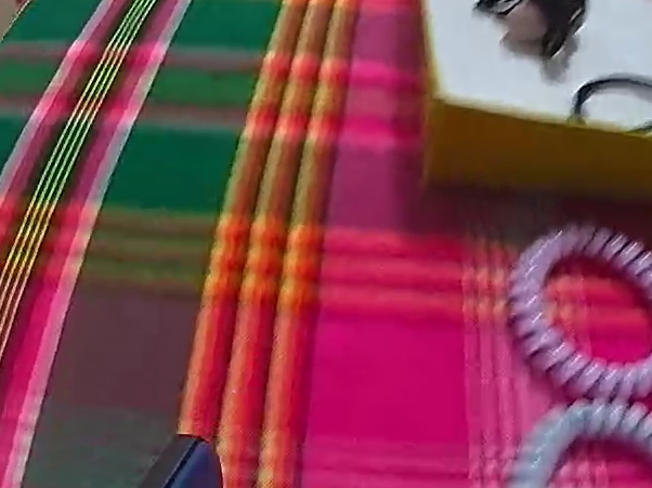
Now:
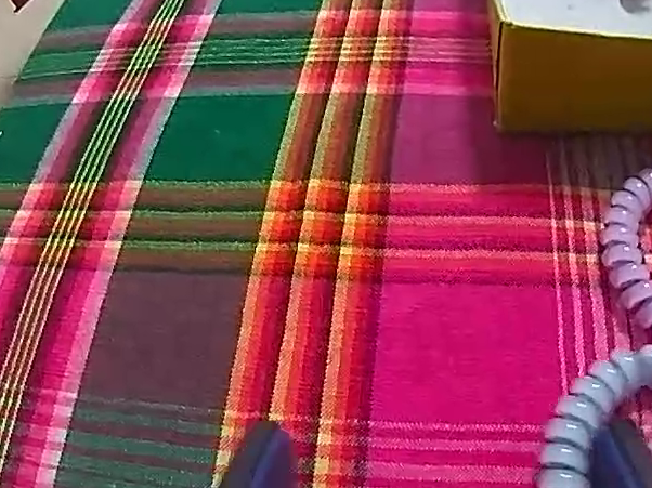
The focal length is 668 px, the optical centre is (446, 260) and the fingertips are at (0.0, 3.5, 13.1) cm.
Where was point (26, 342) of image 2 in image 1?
out of view
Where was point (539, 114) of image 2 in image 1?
[462, 174]
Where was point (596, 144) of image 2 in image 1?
[511, 201]
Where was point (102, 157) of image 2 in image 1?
[61, 177]
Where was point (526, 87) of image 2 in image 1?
[451, 152]
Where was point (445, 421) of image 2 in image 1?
[371, 439]
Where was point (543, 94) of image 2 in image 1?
[465, 158]
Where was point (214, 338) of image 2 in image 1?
[169, 357]
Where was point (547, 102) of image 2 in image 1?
[469, 165]
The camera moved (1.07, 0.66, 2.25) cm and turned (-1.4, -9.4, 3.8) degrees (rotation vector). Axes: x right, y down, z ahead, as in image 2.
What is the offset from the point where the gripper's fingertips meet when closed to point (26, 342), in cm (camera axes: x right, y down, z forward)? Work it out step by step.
Match in image 1: out of view, so can't triangulate
Depth: about 13.9 cm
Right of the camera: about -10.3 cm
Down from the camera: about 2.0 cm
Offset = (right, down, depth) - fingertips = (-10.3, 2.0, 13.9) - (0.0, 3.5, 13.1) = (-10.3, -1.5, 0.8) cm
Between the fingers? no
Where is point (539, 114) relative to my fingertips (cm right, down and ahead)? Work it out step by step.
Match in image 1: (462, 174)
Lens distortion: too large to triangulate
Depth: about 16.9 cm
Right of the camera = (x - centre x) * depth / focal length = (539 - 446) * 16.9 / 668 = 2.4 cm
Down from the camera = (y - centre y) * depth / focal length = (114 - 260) * 16.9 / 668 = -3.7 cm
Offset = (right, down, depth) - fingertips = (2.4, -3.7, 16.9) - (0.0, 3.5, 13.1) = (2.4, -7.2, 3.8) cm
Between the fingers? no
